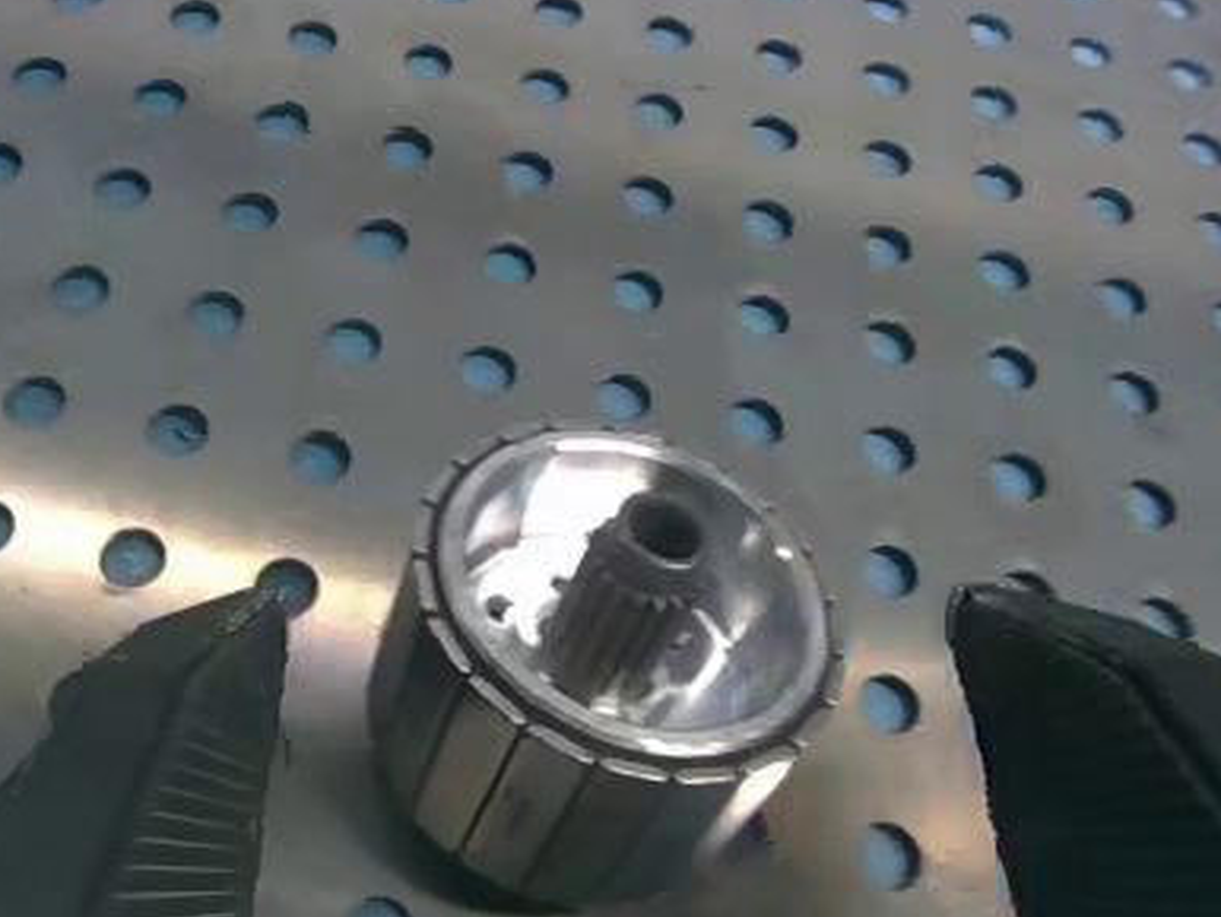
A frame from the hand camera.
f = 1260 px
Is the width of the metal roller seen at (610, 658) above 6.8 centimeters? Nope.
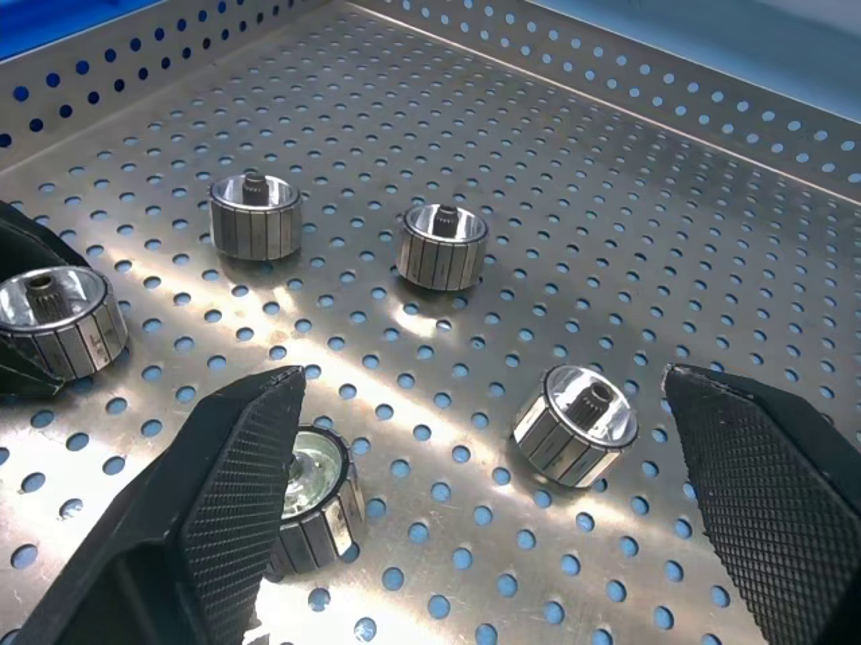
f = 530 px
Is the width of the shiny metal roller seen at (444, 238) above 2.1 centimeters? Yep.
